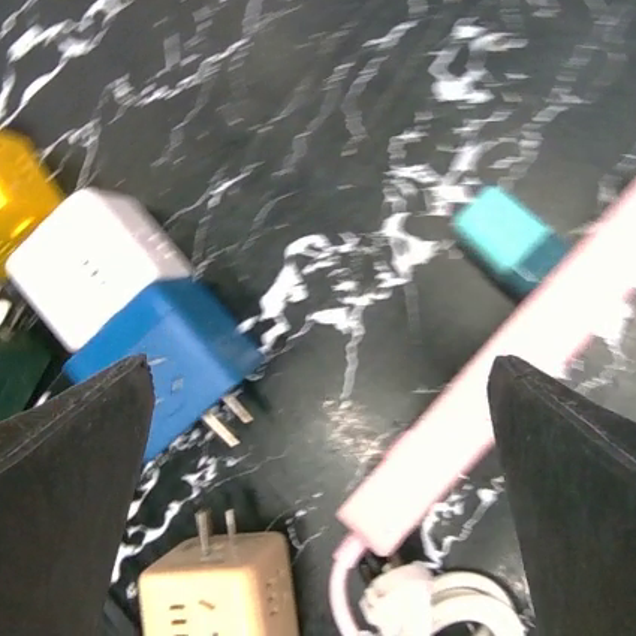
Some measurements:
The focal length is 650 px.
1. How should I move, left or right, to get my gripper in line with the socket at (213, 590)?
Left
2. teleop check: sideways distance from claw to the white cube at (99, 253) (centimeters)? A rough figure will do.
Left by 10 cm
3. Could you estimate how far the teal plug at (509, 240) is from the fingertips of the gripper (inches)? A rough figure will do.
6 in
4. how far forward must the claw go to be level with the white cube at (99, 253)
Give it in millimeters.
123 mm
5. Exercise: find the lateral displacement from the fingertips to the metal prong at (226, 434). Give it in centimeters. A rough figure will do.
Left by 5 cm
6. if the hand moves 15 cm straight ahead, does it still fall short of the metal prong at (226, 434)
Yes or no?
No
